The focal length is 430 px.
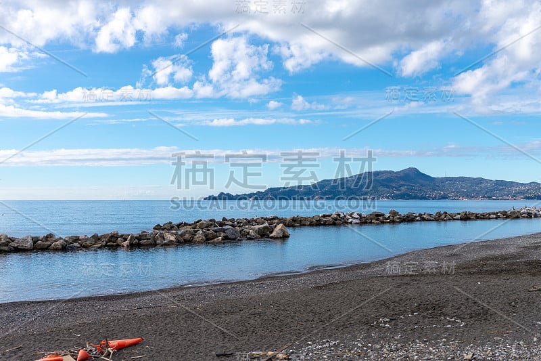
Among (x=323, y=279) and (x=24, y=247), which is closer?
(x=323, y=279)

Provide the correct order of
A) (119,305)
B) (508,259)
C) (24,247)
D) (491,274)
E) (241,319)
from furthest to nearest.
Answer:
(24,247) > (508,259) > (491,274) > (119,305) > (241,319)

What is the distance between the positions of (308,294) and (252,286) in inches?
108

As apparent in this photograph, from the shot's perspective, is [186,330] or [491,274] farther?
[491,274]

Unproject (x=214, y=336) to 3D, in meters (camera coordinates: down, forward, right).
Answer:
(3.10, 8.61, -1.11)

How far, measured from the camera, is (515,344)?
7.47 m

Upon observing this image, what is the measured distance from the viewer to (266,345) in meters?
7.96

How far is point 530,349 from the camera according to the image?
7.22 m

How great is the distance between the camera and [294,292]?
1280cm

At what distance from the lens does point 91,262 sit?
2092 cm

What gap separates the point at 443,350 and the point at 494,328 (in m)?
1.84

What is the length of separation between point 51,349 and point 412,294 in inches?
337

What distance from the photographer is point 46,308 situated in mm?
12125

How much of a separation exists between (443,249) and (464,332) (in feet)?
57.1

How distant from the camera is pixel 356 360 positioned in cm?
702

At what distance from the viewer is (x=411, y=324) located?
8891mm

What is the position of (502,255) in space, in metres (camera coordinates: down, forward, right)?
(3.56, 20.69, 11.09)

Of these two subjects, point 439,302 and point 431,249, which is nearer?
point 439,302

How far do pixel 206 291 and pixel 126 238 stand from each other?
16.2 m

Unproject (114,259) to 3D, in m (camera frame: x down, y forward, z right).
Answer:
(4.01, 21.89, -7.90)

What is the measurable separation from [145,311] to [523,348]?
834cm

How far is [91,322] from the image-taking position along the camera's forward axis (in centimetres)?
996

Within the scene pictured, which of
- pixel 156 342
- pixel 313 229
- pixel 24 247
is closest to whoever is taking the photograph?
pixel 156 342
